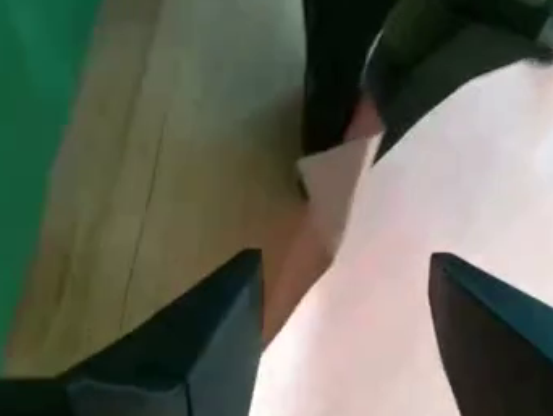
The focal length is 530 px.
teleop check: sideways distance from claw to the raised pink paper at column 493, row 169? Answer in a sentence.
The lateral move that lines the hand up with the raised pink paper at column 493, row 169 is 7.2 centimeters to the right.
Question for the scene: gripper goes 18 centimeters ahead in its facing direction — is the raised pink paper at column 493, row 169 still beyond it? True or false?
false
